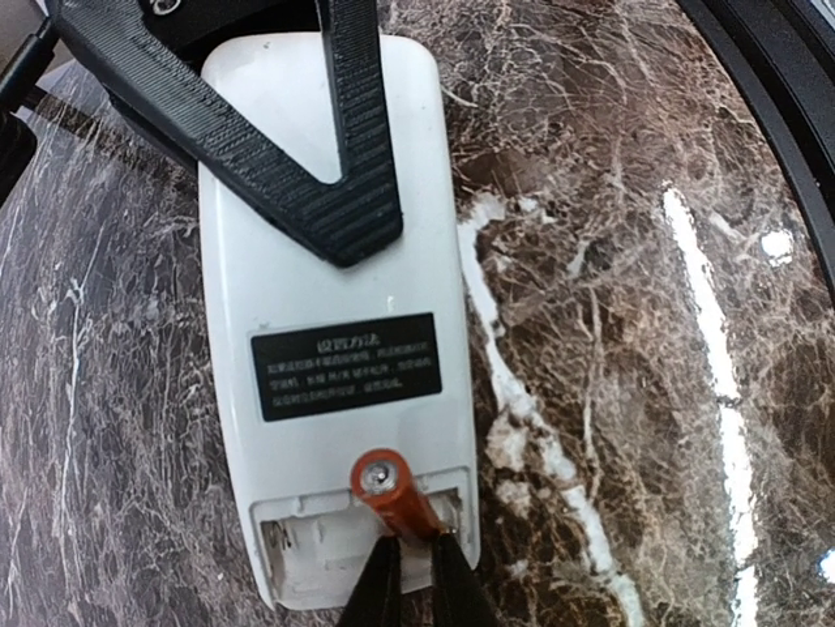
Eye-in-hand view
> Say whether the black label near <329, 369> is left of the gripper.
yes
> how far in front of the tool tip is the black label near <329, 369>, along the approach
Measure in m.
0.01 meters
